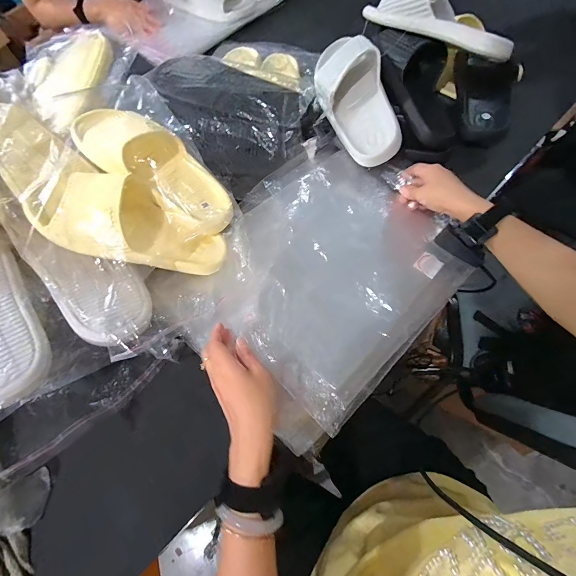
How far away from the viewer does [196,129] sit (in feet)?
1.599

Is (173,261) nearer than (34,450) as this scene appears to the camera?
No

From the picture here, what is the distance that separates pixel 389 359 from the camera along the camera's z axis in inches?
15.57

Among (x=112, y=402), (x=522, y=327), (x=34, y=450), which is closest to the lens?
(x=34, y=450)

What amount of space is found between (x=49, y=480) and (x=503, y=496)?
4.186 feet

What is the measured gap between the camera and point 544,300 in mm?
373

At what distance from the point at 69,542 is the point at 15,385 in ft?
0.651

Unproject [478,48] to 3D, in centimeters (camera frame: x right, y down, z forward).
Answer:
(28.8, -36.1, 46.8)

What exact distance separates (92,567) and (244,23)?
1046 millimetres

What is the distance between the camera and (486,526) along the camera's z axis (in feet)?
0.815

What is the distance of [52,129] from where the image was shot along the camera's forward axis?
47.3 cm

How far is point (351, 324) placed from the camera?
1.360ft

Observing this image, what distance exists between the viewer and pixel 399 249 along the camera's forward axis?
467mm

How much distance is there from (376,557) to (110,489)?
312 millimetres

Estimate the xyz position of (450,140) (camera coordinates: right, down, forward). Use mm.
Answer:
(275, -250, 525)

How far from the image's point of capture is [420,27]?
1.669 ft

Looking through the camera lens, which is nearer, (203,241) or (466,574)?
(466,574)

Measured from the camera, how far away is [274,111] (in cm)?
49.4

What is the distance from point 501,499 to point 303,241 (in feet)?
3.819

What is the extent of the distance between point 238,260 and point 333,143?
0.292m

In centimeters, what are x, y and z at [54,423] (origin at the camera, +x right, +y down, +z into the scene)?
(-24.9, 14.5, 33.2)

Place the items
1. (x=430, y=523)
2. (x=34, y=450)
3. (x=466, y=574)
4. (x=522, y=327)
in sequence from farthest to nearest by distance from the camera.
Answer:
(x=522, y=327), (x=430, y=523), (x=34, y=450), (x=466, y=574)

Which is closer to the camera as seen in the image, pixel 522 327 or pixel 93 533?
pixel 93 533
